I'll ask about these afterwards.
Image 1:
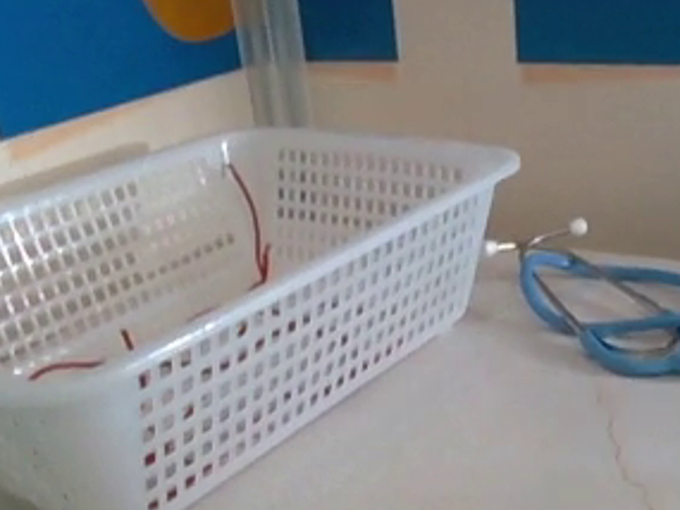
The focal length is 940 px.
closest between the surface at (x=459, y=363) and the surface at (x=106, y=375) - The surface at (x=106, y=375).
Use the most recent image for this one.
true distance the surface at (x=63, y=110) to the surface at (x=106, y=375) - 0.403 m.
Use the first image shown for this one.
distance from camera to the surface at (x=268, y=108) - 0.869 m.
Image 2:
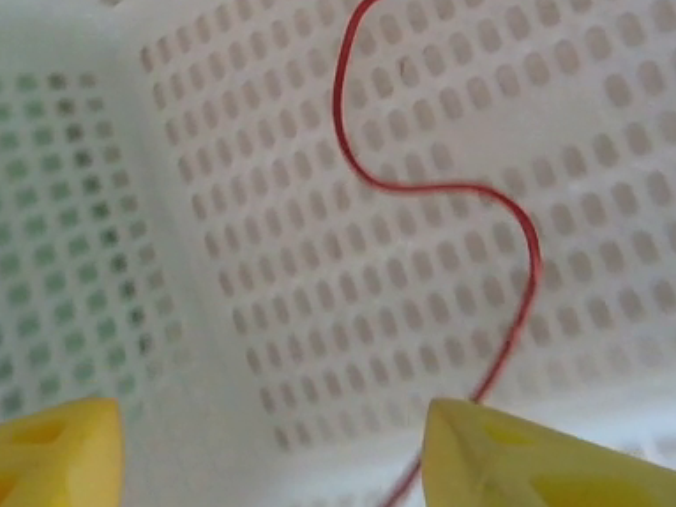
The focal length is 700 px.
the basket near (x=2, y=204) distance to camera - 0.217 m.
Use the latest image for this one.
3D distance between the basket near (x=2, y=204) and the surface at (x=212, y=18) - 0.102 m.
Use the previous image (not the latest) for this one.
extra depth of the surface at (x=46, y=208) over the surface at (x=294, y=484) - 0.162 m.
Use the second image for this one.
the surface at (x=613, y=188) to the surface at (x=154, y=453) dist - 0.173 m.
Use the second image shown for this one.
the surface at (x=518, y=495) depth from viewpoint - 0.071 m.
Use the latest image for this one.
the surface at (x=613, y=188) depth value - 0.221 m.
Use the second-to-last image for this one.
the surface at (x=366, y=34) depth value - 0.814 m.
